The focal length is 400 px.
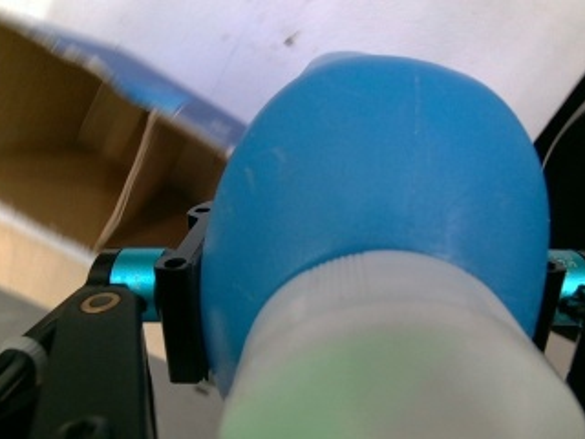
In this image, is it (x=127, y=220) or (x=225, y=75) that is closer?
(x=127, y=220)

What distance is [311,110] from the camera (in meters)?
0.09

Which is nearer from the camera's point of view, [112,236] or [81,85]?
[112,236]

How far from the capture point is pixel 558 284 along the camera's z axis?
0.314ft

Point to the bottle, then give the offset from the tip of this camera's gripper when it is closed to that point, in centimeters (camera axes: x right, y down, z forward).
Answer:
(384,192), offset (0.5, -1.3, -3.4)

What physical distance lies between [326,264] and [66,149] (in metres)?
0.37

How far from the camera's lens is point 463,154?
8.2 cm

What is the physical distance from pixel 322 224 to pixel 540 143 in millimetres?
408

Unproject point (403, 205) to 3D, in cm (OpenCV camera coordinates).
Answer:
(2.2, -0.3, 7.9)

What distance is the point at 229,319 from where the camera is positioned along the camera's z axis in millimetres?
88

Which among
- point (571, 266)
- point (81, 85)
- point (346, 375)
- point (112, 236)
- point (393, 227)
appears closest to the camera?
point (346, 375)

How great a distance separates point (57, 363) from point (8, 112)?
0.949 ft

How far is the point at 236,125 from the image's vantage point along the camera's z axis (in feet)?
1.11

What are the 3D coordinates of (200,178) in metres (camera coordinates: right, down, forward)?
(-0.091, -0.041, 0.398)

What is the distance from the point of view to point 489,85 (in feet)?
1.23

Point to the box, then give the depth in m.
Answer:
[55, 165], 0.337 m

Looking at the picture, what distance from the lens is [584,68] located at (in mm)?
368

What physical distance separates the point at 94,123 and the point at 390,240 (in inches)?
14.86

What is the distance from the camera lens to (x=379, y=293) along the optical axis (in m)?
0.06
